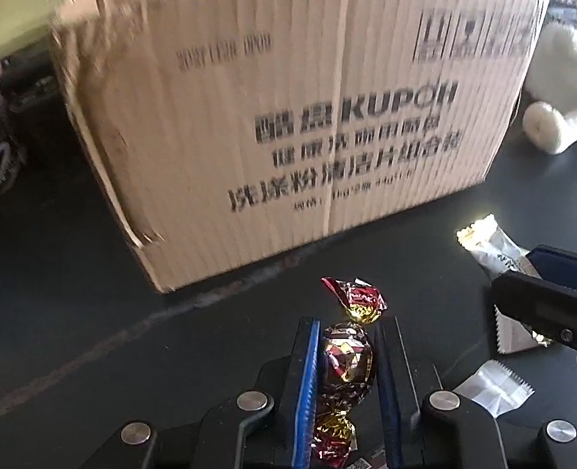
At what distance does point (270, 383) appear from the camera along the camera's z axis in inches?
3.67

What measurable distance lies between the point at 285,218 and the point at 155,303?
3.46 inches

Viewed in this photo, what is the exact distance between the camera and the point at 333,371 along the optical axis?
0.342 feet

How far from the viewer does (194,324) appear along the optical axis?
197 mm

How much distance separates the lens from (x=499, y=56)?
0.157 metres

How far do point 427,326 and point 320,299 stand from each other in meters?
0.059

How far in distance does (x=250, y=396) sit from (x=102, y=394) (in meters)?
0.135

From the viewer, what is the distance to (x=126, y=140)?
127mm

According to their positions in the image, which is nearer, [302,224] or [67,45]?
[67,45]

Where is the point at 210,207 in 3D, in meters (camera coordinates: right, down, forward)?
(-0.035, -0.012, 0.168)

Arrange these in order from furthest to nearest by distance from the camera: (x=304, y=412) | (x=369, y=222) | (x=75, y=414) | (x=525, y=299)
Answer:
(x=369, y=222) → (x=75, y=414) → (x=525, y=299) → (x=304, y=412)

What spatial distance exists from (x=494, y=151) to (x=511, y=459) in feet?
0.697

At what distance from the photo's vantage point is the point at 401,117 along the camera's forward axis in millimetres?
168

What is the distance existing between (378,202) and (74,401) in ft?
0.669

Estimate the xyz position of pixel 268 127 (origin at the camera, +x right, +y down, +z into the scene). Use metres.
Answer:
(-0.009, -0.042, 0.148)

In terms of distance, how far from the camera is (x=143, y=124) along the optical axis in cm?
12.5

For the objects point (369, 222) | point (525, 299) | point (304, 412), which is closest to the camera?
point (304, 412)

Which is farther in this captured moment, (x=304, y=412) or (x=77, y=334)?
(x=77, y=334)

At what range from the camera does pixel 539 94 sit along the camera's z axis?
31.3 centimetres

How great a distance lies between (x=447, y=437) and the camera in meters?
0.066

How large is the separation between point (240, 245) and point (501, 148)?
9.05 inches

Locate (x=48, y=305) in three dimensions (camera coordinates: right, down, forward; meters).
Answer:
(-0.152, 0.043, 0.204)

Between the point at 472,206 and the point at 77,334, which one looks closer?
the point at 77,334
